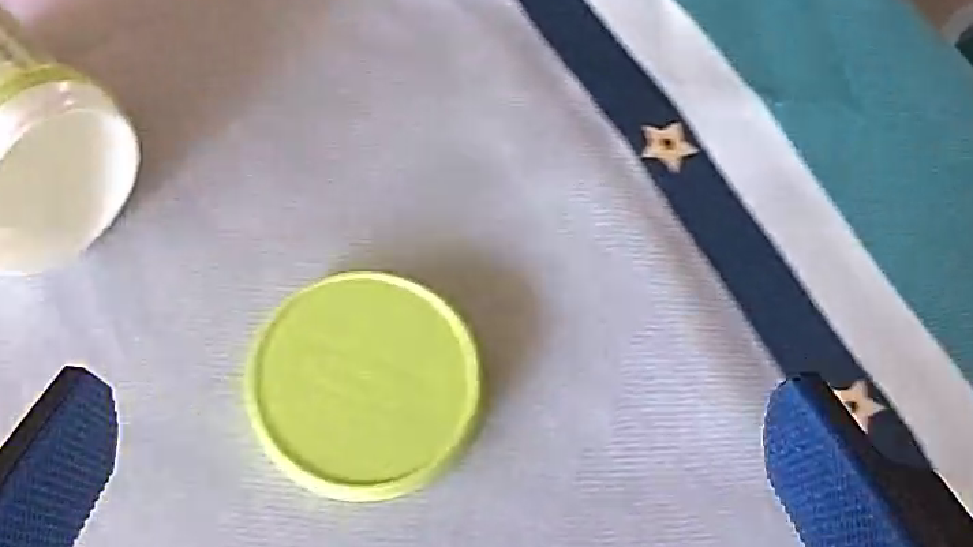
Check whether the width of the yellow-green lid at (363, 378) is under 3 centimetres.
No

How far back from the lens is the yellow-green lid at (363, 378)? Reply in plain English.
18.8 centimetres from the camera.

